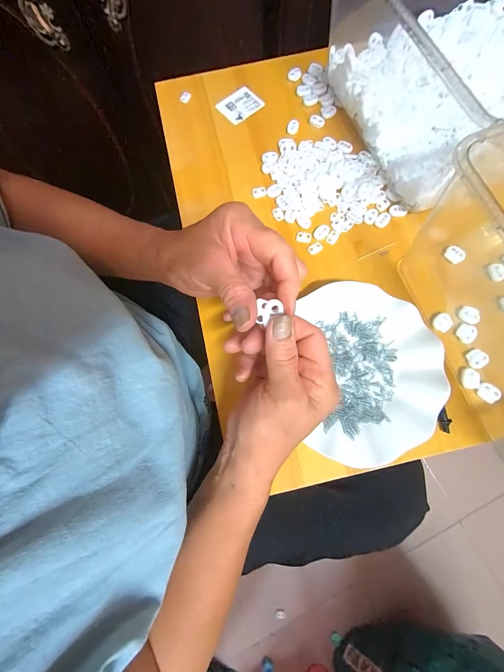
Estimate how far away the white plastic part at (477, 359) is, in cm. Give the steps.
Endpoints: (465, 358), (489, 358)
Actual size ≈ 2.7 cm
Apparent size = 489 - 465 = 24 px
Focal length ≈ 270 px
Distance = focal length * actual size / apparent size = 270 * 2.7 / 24 = 30.4 cm
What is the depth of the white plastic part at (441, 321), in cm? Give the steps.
Endpoints: (431, 323), (453, 324)
Actual size ≈ 2.6 cm
Apparent size = sqrt((453 - 431)^2 + (324 - 323)^2) = 22 px
Distance = focal length * actual size / apparent size = 270 * 2.6 / 22 = 31.9 cm
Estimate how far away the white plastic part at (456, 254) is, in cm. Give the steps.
Endpoints: (445, 248), (463, 261)
Actual size ≈ 2.7 cm
Apparent size = sqrt((463 - 445)^2 + (261 - 248)^2) = 22 px
Distance = focal length * actual size / apparent size = 270 * 2.7 / 22 = 33.1 cm
